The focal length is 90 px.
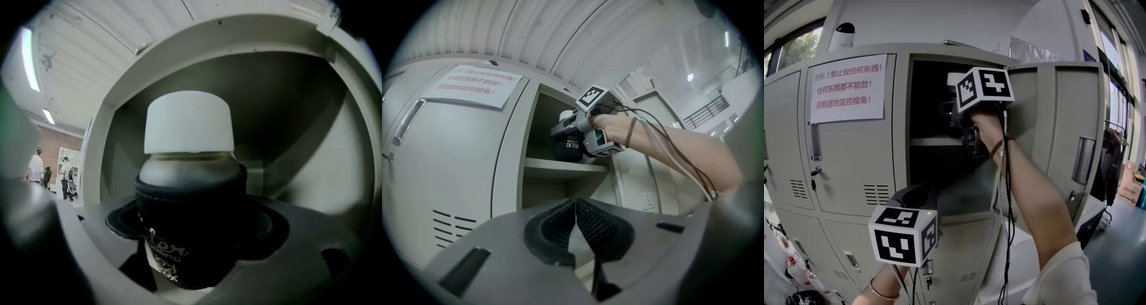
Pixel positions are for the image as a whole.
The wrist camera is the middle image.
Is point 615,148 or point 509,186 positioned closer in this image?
point 509,186

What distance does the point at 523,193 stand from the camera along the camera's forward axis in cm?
40.9

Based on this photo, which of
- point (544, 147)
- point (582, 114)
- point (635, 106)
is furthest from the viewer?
point (544, 147)

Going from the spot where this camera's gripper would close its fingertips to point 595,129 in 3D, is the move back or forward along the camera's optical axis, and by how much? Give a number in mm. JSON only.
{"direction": "forward", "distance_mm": 73}

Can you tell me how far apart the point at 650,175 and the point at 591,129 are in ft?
0.65

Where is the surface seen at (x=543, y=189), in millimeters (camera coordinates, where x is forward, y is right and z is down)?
(483, -172, 212)

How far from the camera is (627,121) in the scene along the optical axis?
0.512 feet

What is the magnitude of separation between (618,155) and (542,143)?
39.9 cm

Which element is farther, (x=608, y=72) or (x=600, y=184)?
(x=608, y=72)

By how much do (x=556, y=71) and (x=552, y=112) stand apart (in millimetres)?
1174

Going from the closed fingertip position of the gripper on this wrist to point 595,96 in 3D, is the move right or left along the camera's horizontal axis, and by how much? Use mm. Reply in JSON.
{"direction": "right", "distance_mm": 37}

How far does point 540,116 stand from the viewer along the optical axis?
0.31 metres

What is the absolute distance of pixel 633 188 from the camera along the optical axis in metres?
0.21

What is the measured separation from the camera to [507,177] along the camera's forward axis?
98 millimetres

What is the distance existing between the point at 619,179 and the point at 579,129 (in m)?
0.18

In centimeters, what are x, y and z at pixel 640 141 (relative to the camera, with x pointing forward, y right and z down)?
(14.5, 12.4, -2.2)

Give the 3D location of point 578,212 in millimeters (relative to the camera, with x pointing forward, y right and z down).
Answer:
(100, 5, 75)

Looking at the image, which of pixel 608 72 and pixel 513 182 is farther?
pixel 608 72

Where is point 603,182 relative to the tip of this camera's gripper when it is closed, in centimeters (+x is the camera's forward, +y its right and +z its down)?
(21.9, 10.4, 6.1)

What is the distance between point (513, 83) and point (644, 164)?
399 millimetres

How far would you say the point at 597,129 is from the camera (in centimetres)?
18.2

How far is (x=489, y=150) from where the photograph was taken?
0.10 meters

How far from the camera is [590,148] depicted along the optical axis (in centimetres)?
18.4

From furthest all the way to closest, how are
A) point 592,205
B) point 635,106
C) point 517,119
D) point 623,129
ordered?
1. point 635,106
2. point 623,129
3. point 517,119
4. point 592,205

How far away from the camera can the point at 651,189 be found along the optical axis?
0.18 meters

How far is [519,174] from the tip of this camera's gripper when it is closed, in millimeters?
89
